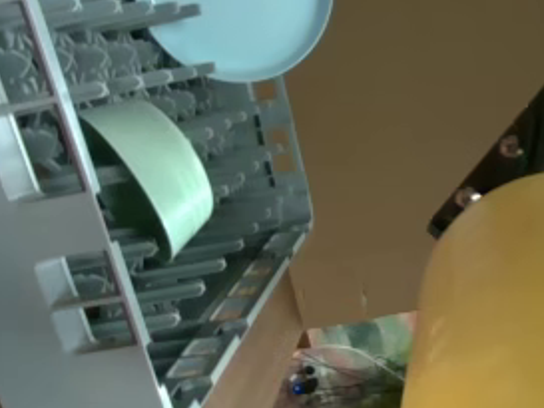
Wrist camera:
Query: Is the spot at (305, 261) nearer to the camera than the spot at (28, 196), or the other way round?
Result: The spot at (28, 196)
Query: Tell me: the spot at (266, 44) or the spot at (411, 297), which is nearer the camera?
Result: The spot at (266, 44)
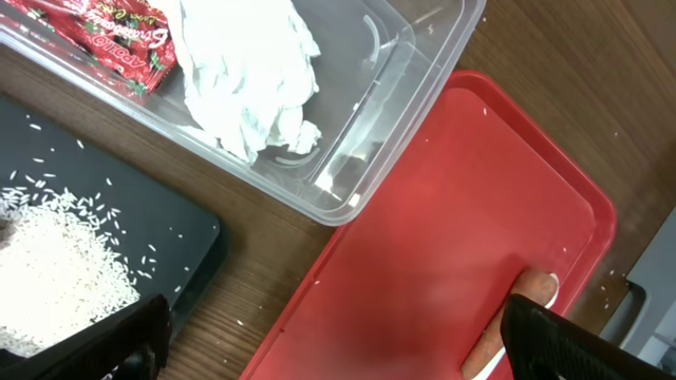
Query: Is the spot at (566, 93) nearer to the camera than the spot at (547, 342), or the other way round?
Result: The spot at (547, 342)
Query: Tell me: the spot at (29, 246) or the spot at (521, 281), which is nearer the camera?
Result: The spot at (29, 246)
